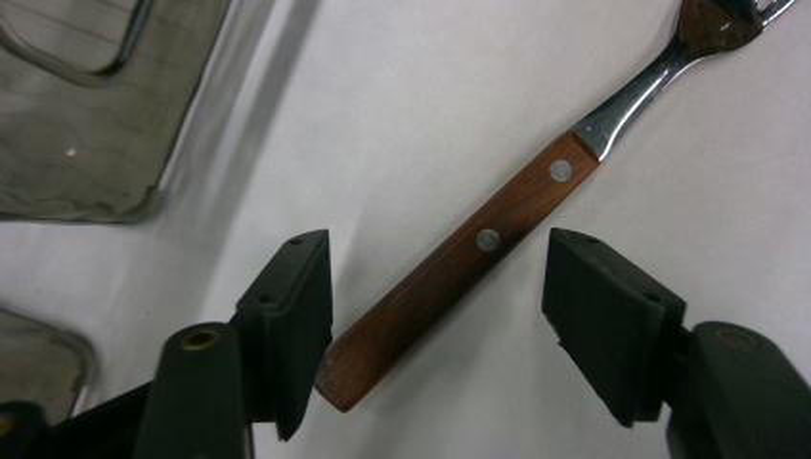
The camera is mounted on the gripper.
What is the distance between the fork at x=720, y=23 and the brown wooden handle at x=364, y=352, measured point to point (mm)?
136 millimetres
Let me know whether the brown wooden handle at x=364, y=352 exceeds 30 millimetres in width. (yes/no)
No
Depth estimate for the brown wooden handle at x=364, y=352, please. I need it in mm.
113 millimetres
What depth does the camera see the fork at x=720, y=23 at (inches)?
4.6 inches
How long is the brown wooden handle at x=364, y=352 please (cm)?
9.8 centimetres
